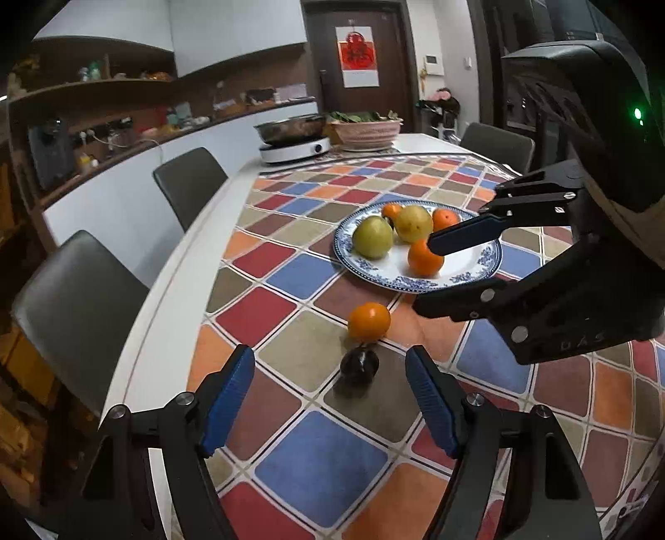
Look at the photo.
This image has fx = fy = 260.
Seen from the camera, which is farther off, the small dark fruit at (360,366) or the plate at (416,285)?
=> The plate
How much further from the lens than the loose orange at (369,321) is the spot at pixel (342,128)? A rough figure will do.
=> Roughly 20 in
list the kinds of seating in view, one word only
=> Chairs
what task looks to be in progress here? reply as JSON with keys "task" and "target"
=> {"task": "moving fruit with grippers", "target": "fruit on and near the plate"}
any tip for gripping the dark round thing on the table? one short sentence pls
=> Close the fingers slowly and squeeze lightly so it doesn't get crushed or roll away.
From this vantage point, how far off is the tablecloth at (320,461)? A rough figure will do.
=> Roughly 6 in
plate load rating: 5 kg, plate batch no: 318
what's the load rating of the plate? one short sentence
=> The plate is rated for 5 kg.
